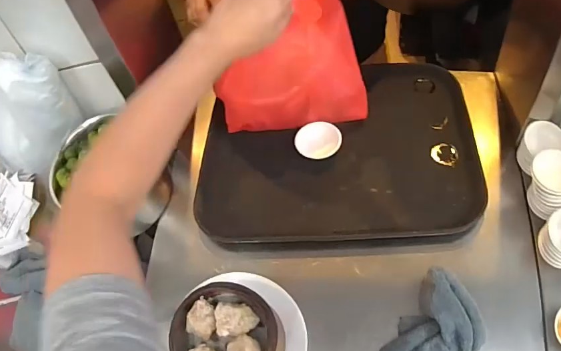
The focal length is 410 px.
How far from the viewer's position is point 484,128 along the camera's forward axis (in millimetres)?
629

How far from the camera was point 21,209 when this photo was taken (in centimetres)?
56.8

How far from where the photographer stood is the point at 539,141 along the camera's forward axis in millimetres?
538

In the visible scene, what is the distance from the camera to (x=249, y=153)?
0.684m

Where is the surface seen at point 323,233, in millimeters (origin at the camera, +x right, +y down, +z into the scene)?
(62, 84, 586)

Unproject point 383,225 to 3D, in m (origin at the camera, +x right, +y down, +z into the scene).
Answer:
(0.147, 0.072, 0.574)

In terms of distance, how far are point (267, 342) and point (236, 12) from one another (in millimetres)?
380

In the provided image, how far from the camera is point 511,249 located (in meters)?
0.533

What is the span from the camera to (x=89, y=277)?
0.224 m

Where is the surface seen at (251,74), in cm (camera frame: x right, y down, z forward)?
(-4.5, -15.2, 60.9)

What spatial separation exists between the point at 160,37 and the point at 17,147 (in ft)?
1.118

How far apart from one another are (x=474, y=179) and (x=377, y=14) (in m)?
0.531

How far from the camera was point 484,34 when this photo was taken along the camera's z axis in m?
1.657

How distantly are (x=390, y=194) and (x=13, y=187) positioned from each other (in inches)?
24.29

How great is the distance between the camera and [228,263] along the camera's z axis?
0.588 m

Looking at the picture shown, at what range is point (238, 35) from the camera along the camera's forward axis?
406 mm

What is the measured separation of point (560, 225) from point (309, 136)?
41.1 cm
